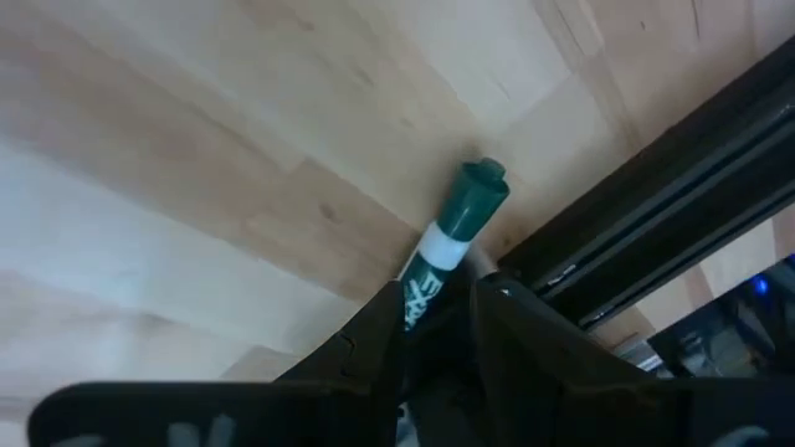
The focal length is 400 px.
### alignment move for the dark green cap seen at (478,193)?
1.5 cm right, 1.9 cm up

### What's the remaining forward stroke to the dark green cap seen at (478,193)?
approx. 3.2 cm

